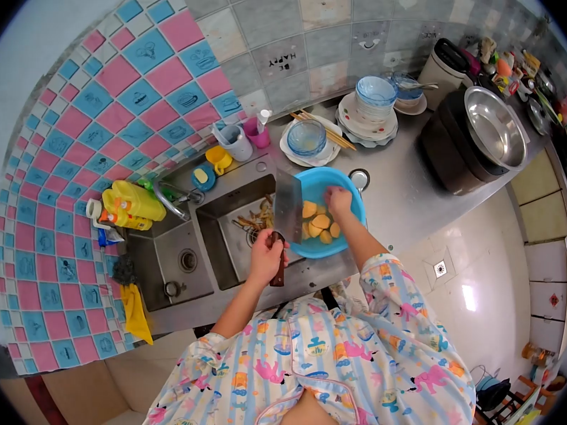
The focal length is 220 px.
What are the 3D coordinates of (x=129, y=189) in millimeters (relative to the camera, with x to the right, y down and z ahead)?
(-518, -80, 595)

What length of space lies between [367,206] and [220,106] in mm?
560

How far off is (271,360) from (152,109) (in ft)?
2.053

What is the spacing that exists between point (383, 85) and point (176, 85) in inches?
23.24

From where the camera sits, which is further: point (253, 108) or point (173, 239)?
point (173, 239)

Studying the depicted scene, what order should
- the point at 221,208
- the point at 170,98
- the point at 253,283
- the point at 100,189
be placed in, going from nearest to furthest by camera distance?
the point at 253,283
the point at 170,98
the point at 100,189
the point at 221,208

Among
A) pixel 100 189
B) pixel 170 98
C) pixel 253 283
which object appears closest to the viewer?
pixel 253 283

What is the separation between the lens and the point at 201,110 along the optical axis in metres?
0.580

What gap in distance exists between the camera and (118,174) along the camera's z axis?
664mm

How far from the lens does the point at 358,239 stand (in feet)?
1.526

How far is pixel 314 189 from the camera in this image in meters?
0.638

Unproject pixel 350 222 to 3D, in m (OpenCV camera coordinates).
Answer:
(0.153, 0.023, 0.487)

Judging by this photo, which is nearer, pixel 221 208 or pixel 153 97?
pixel 153 97

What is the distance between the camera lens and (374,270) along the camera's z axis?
1.236 ft

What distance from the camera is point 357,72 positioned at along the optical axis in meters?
0.632

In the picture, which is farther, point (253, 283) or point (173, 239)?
point (173, 239)

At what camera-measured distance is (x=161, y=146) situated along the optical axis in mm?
632

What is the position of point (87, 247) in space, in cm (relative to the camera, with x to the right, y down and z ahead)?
(-78.8, 13.8, 60.0)

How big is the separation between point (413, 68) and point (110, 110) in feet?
3.670

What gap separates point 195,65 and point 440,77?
2.685 ft

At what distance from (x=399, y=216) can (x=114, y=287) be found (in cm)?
113.7

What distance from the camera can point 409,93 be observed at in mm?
604

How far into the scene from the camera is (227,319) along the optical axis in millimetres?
386
